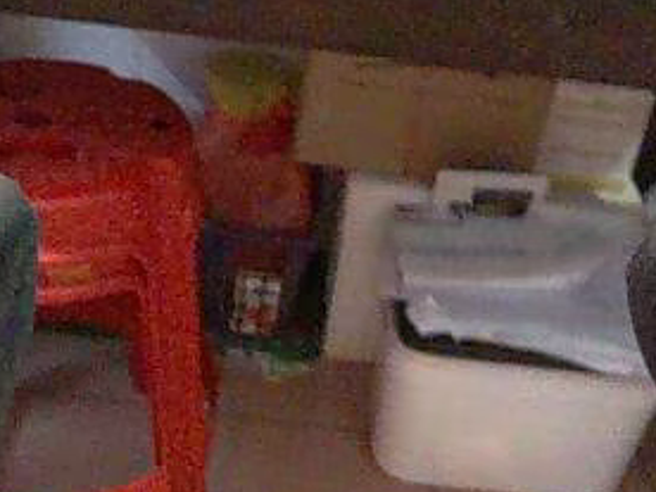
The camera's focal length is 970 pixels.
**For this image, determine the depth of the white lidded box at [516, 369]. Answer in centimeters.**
about 99.4cm

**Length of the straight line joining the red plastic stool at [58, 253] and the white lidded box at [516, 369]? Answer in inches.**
about 19.1in

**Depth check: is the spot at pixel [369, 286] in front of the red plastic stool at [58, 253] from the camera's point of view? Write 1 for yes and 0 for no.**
0

